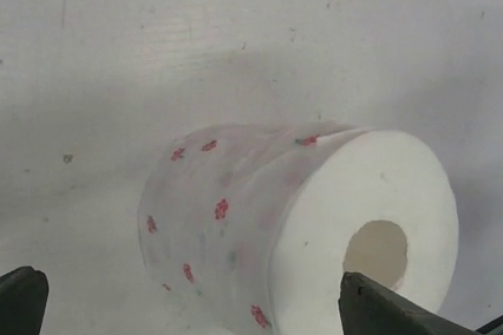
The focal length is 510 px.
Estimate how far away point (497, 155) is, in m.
0.447
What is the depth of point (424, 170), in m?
0.213
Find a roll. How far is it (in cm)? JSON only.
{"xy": [281, 205], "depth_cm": 18.5}
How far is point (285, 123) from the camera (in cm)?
31.5
